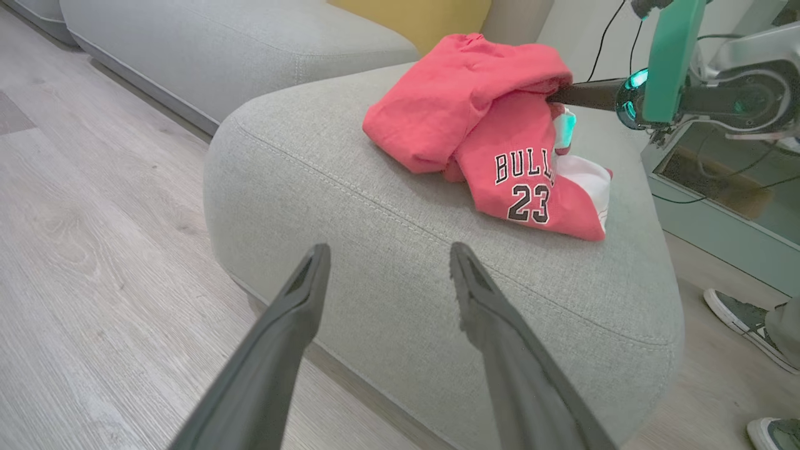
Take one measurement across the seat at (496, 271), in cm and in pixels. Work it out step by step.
Real size: about 51.8 cm
Opposite edges: (203, 199), (682, 318)
Size in the image = sqrt((682 - 203)^2 + (318 - 199)^2) = 494 px
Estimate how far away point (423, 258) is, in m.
0.27
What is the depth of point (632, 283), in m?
0.26
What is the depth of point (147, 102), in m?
0.94
